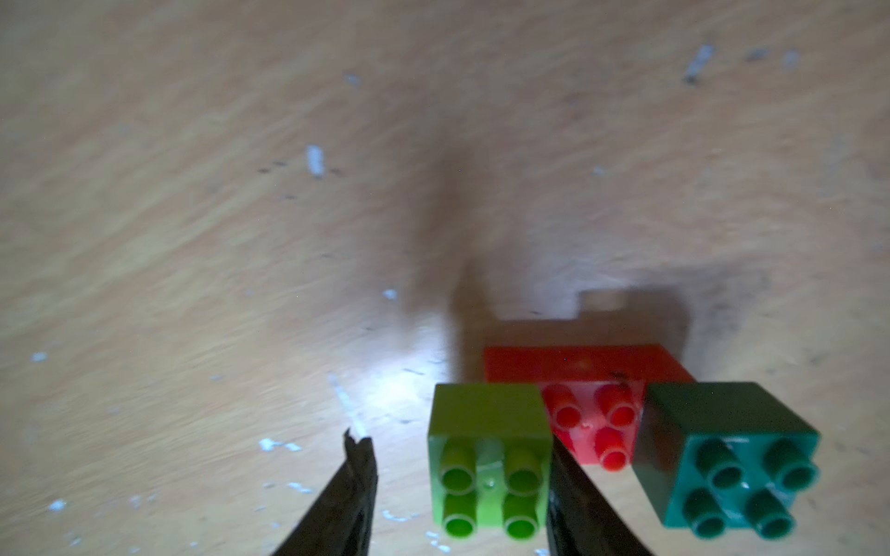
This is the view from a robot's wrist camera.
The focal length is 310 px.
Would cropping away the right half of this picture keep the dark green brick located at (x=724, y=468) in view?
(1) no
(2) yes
1
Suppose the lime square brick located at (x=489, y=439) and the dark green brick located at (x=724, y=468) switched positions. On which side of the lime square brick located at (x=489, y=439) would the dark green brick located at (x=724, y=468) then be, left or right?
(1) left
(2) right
1
